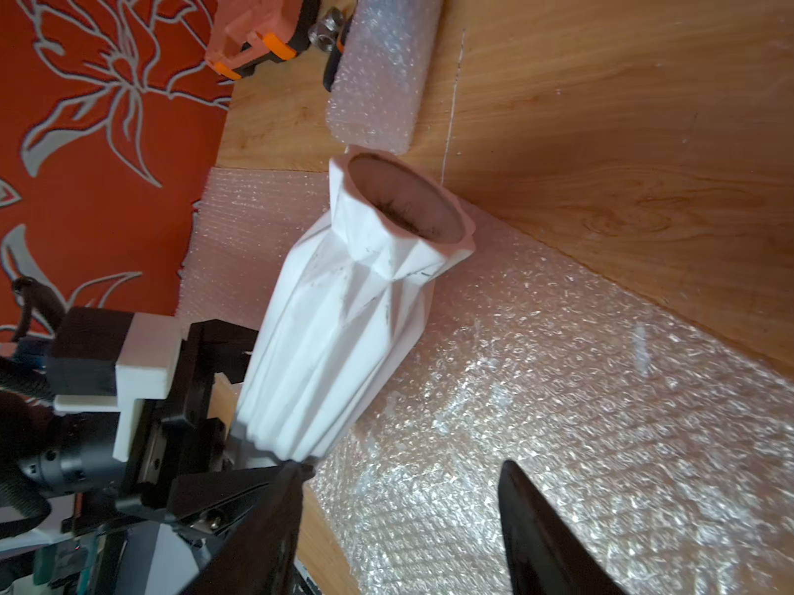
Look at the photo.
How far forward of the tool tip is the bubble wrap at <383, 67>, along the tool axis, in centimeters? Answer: approx. 28.4 centimeters
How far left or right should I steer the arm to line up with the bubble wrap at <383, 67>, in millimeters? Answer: left by 19 millimeters
